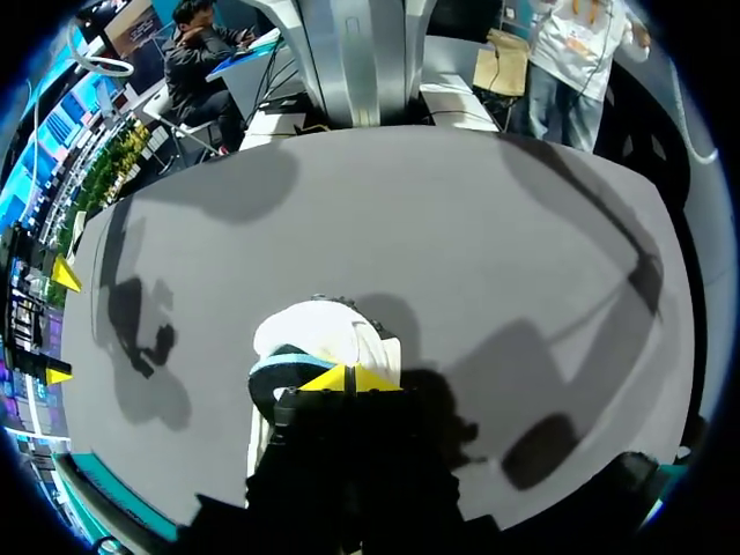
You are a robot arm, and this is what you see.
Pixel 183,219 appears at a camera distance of 28.3 cm.
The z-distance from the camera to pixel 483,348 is 19.4 cm.
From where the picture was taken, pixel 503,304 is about 20.5 cm away.
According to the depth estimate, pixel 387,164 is 27.1 cm from the camera.
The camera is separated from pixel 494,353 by 19.1 cm.
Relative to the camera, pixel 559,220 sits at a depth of 22.7 cm.
